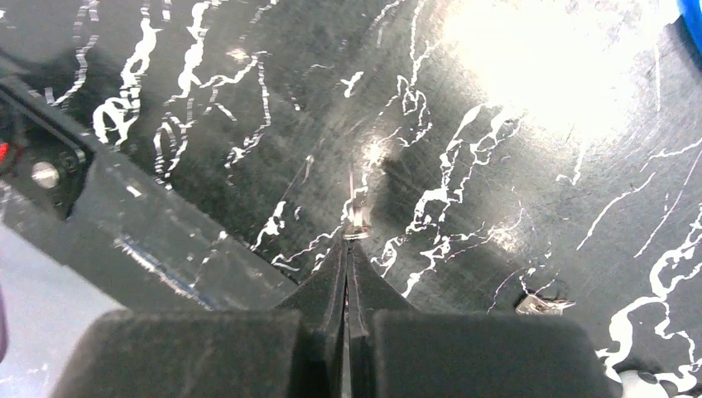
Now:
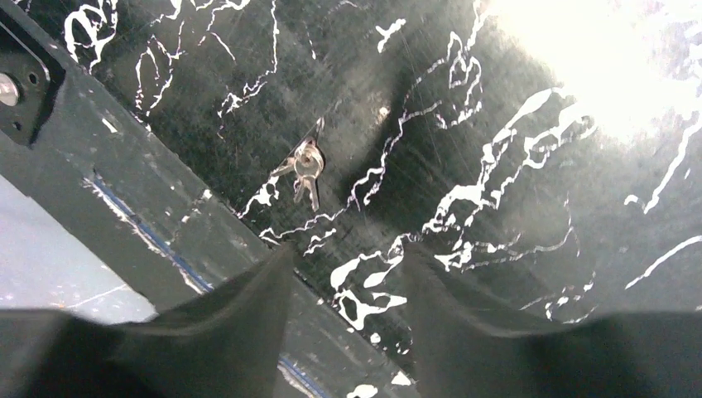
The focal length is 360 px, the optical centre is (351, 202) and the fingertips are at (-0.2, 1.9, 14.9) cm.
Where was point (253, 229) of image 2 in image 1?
[266, 258]
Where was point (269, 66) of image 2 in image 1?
[263, 121]
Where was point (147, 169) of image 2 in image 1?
[169, 222]
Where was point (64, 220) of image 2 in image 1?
[98, 280]
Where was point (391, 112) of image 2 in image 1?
[364, 141]
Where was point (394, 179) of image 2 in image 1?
[376, 194]
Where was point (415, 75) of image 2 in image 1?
[377, 110]
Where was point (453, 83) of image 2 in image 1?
[407, 111]
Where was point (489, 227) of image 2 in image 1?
[459, 219]
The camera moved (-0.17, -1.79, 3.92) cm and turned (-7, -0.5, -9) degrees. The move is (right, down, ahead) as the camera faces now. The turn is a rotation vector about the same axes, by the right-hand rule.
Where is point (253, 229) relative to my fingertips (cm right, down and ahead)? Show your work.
Same point in image 1: (266, 258)
Lens distortion: small
Corrected for the turn = (266, 258) rotated by (7, 0.5, 9) degrees = (266, 200)
Parallax in y = 200 − 229 = -29 px
Pixels from centre = 200 − 202 = -2 px
Depth = (focal length × move down − pixels from centre × move ahead) ÷ parallax = (360 × (-1.79) − (-2) × 3.92) ÷ (-29) = (-644.4 − (-7.84)) ÷ (-29) = -636.56 ÷ (-29) = 22.0 cm
Right of the camera = (x − centre x) × depth ÷ focal length = (253 − 351) × 22.0 ÷ 360 = -6.0 cm
Down from the camera = (y − centre y) × depth ÷ focal length = (229 − 202) × 22.0 ÷ 360 = 1.6 cm
From the fingertips = (right, down, depth) − fingertips = (-6.0, 1.6, 22.0) − (-0.2, 1.9, 14.9) = (-5.8, -0.3, 7.1) cm
Between the fingers? no
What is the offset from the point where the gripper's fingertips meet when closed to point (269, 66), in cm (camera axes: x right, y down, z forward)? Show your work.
Same point in image 1: (263, 121)
Lens distortion: small
Corrected for the turn = (263, 121) rotated by (7, 0.5, 9) degrees = (281, 60)
Parallax in x = 281 − 269 = 12 px
Pixels from centre = 281 − 351 = -70 px
Depth = (focal length × move right − pixels from centre × move ahead) ÷ parallax = (360 × (-0.17) − (-70) × 3.92) ÷ 12 = (-61.2 − (-274.4)) ÷ 12 = 213.2 ÷ 12 = 17.8 cm
Right of the camera = (x − centre x) × depth ÷ focal length = (269 − 351) × 17.8 ÷ 360 = -4.1 cm
Down from the camera = (y − centre y) × depth ÷ focal length = (66 − 202) × 17.8 ÷ 360 = -6.7 cm
From the fingertips = (right, down, depth) − fingertips = (-4.1, -6.7, 17.8) − (-0.2, 1.9, 14.9) = (-3.9, -8.6, 2.9) cm
Between the fingers? no
